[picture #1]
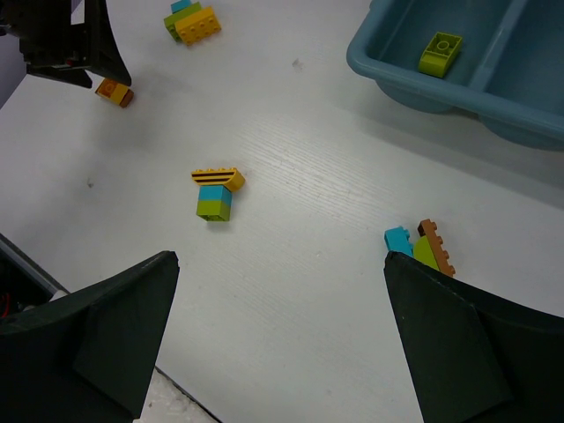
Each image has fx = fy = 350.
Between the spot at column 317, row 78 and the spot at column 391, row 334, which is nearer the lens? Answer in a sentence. The spot at column 391, row 334 is closest.
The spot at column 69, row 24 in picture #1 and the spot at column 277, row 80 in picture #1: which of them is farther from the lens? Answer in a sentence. The spot at column 277, row 80 in picture #1 is the farther one.
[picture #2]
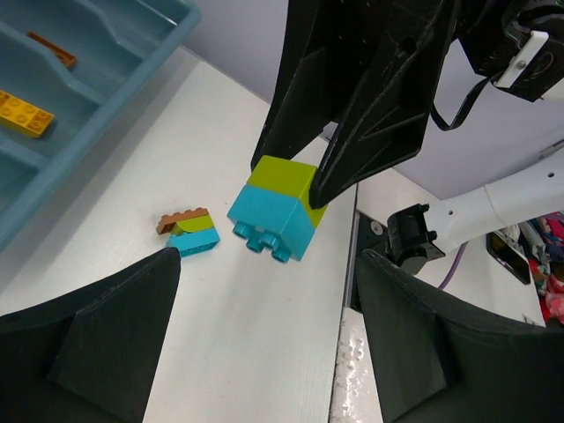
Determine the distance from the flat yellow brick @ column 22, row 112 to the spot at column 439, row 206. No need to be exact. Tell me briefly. About 55cm apart.
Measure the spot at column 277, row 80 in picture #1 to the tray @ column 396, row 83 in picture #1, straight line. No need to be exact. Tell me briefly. Just about 20cm.
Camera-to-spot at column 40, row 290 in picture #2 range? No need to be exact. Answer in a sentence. It's 35cm away.
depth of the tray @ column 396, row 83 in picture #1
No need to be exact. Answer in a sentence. I'd estimate 35cm.
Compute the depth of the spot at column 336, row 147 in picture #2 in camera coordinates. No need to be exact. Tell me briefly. Approximately 16cm.
